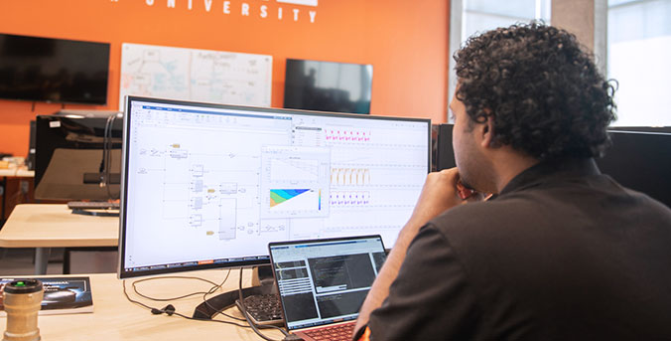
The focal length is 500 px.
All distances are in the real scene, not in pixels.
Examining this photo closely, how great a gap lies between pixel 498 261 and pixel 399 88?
202 inches

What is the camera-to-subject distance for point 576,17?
402 cm

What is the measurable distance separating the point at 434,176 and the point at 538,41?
1.31 feet

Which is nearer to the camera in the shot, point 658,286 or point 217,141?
point 658,286

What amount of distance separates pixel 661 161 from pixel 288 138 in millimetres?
884

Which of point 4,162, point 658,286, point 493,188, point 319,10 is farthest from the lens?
point 319,10

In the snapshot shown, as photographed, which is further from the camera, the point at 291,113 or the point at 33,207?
the point at 33,207

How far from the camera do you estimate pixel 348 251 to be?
1.16 m

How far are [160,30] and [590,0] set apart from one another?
12.4 feet

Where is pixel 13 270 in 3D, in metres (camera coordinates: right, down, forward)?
(-2.27, 0.71, 3.53)

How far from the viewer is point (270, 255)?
107cm

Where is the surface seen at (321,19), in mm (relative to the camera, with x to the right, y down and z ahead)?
(-152, -1591, 5273)

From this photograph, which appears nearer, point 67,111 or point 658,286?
point 658,286

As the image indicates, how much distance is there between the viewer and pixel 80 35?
4633mm

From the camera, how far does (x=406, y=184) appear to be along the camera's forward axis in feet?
4.58

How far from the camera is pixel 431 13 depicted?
18.7 ft

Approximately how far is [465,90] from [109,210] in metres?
1.93

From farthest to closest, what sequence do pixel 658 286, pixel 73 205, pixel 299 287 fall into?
pixel 73 205 > pixel 299 287 > pixel 658 286

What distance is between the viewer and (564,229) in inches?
24.6

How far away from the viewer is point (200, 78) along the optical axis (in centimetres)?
483

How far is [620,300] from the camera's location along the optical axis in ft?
2.01

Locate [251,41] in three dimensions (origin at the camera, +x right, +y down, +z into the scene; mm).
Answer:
(-851, -1309, 5070)

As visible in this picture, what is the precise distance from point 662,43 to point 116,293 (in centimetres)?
472
